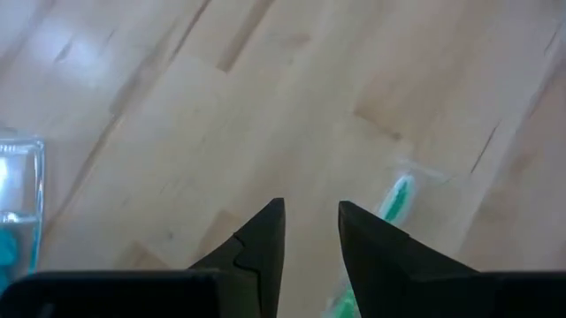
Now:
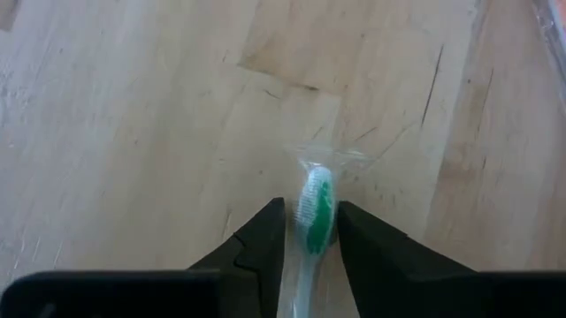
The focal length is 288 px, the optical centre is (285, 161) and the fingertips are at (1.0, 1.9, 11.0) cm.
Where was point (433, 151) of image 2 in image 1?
[476, 194]
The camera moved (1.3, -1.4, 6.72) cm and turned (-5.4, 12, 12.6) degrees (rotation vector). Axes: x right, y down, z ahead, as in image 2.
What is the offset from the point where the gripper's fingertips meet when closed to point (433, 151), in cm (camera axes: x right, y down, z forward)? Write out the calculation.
Same point in image 1: (476, 194)
Lens distortion: small
With the camera's turn undone = (476, 194) rotated by (5.4, -12, -12.6) degrees = (399, 133)
Disparity in x = 399 - 433 = -34 px
Pixels from centre = 399 - 285 = 114 px
Depth = (focal length * move right - pixels from centre * move ahead) / disparity = (288 * 1.3 - 114 * 6.72) / (-34) = (374.4 - 766.08) / (-34) = -391.68 / (-34) = 11.5 cm
Right of the camera = (x - centre x) * depth / focal length = (433 - 285) * 11.5 / 288 = 5.9 cm
Down from the camera = (y - centre y) * depth / focal length = (151 - 161) * 11.5 / 288 = -0.4 cm
Offset = (right, down, depth) - fingertips = (5.9, -0.4, 11.5) - (1.0, 1.9, 11.0) = (4.9, -2.3, 0.5) cm
Is that point where the fingertips would close? no
